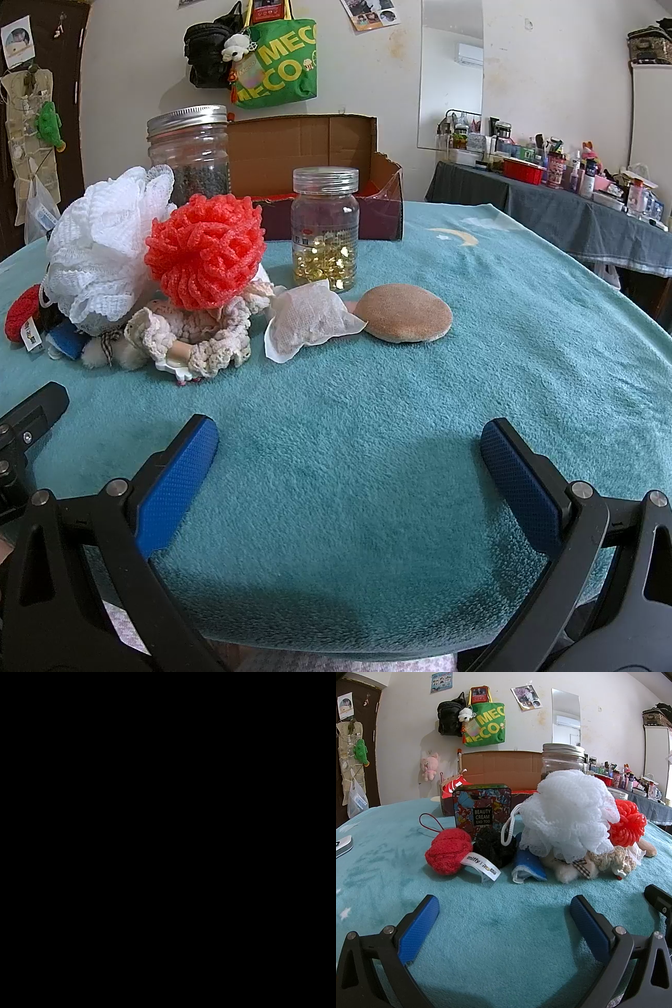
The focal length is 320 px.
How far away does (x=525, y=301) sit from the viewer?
19.6cm

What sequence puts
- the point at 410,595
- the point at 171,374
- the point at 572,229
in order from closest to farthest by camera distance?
the point at 410,595, the point at 171,374, the point at 572,229

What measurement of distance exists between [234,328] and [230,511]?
83 millimetres

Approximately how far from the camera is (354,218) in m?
0.191

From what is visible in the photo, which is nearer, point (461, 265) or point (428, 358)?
point (428, 358)

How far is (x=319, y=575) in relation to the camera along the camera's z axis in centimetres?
6.9

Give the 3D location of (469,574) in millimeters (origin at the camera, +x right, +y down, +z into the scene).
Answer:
(37, 68, 66)

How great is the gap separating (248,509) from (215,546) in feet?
0.056

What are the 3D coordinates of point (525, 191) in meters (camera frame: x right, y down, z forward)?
(0.494, -0.378, 0.669)

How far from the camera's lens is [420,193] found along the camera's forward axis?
1.322 meters

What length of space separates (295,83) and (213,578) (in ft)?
4.306

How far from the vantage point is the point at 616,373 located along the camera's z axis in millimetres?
129

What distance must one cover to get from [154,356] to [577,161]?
1.704 metres

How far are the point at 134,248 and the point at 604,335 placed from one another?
10.95 inches

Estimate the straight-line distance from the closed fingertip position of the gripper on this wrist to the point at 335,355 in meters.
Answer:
0.034

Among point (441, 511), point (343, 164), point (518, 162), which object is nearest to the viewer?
point (441, 511)

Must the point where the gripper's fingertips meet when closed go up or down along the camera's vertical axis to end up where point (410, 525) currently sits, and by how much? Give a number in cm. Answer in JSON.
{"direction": "down", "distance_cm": 2.3}

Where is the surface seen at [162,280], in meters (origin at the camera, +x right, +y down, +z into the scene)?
(-0.073, -0.023, 0.119)

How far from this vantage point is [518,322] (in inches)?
6.85

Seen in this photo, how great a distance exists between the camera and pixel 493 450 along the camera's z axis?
92 mm

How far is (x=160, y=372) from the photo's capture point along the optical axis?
139mm

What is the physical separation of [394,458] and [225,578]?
68 millimetres

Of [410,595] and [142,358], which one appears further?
[142,358]

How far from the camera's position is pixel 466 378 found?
0.444 ft

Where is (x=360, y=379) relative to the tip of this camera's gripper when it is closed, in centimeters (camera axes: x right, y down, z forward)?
(0.5, -1.5, 0.8)

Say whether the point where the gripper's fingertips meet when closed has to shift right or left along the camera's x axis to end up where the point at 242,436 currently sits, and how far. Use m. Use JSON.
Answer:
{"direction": "left", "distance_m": 0.041}

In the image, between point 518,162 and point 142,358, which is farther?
point 518,162
